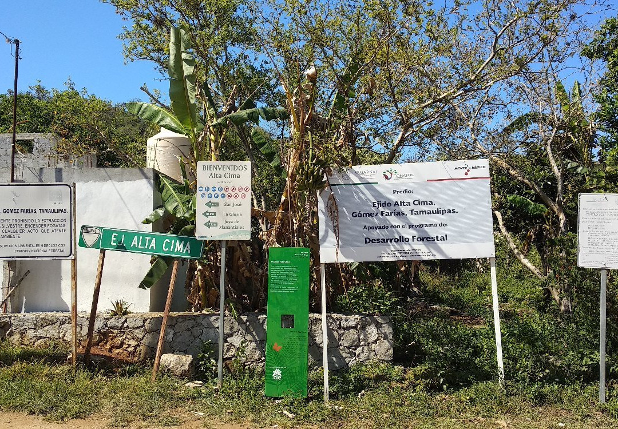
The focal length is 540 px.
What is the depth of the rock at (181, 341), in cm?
723.0
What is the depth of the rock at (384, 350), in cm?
712.5
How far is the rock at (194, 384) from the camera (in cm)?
659.8
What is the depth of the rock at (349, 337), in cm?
714.1
